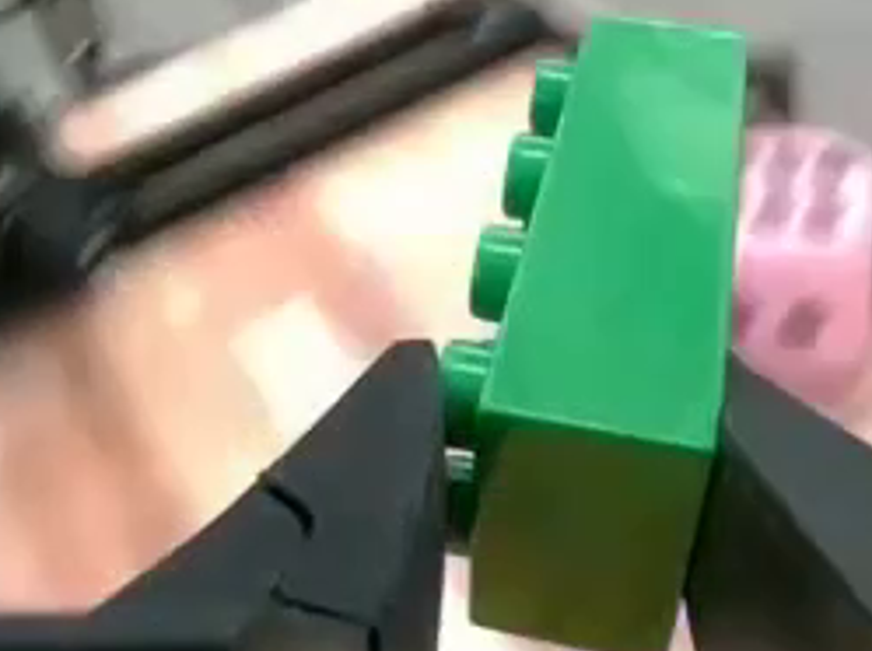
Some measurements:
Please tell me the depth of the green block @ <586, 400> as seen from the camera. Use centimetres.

9.1 centimetres

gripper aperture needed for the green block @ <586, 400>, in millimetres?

19 millimetres

